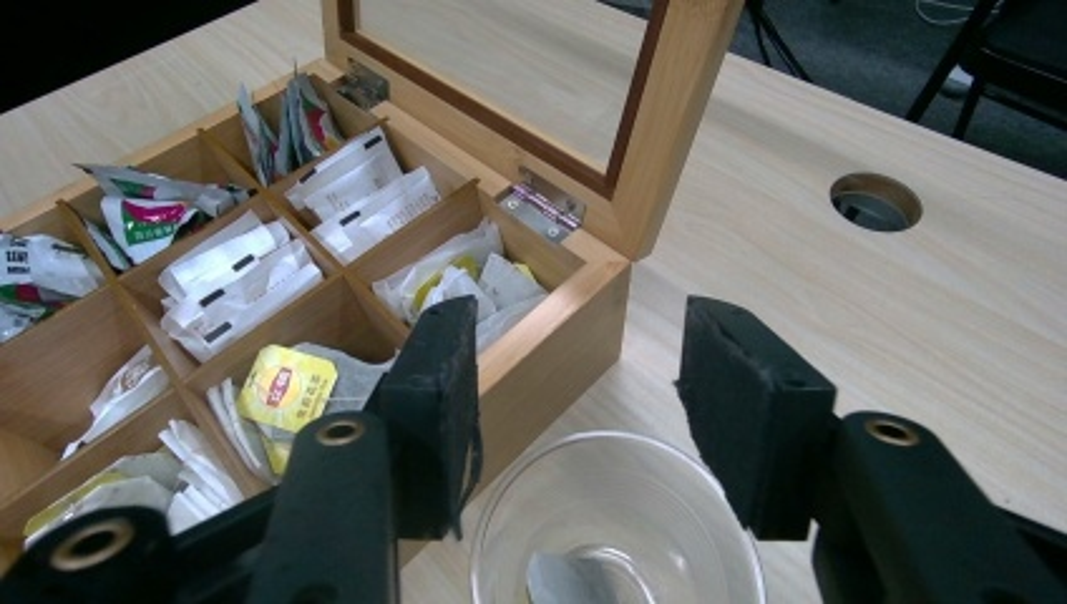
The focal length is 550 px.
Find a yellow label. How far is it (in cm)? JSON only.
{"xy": [288, 388], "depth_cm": 20.1}
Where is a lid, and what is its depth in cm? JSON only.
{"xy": [562, 84], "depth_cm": 40.8}
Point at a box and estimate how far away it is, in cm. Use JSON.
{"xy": [484, 149], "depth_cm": 24.7}
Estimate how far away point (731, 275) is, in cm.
29.6
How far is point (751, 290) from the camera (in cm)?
28.9
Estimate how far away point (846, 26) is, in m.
1.540
